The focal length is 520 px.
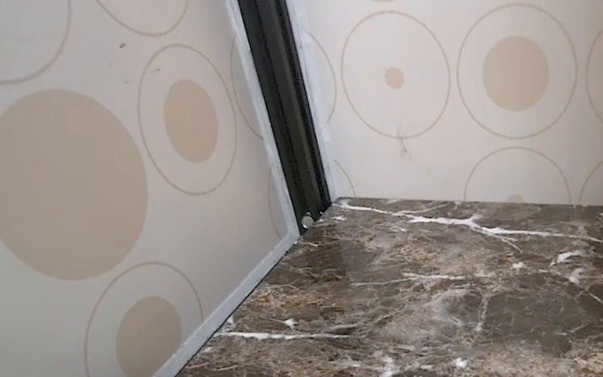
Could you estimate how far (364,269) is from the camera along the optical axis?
398mm

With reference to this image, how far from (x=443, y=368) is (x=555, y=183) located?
248 millimetres

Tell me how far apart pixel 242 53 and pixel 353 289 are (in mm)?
237

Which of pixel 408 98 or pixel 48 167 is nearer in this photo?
pixel 48 167

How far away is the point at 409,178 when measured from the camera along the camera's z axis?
20.63 inches

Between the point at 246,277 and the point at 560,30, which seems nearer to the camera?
the point at 560,30

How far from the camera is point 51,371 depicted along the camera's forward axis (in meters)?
0.350

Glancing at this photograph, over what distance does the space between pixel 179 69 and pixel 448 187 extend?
244mm

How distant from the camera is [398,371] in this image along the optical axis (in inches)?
11.52

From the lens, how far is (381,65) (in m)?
0.497

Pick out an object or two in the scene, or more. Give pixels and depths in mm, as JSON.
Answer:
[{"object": "black frame post", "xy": [268, 37], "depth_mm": 502}]

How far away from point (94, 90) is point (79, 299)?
12.1cm

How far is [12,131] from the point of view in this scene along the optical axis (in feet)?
1.130

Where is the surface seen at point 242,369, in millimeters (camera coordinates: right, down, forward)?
(-34, 104, 333)

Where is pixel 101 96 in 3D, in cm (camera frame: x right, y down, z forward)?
(-11.6, -4.9, 39.3)

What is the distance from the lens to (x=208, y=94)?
480mm

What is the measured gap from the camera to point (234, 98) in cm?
50.6

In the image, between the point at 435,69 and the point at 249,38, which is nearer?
the point at 435,69
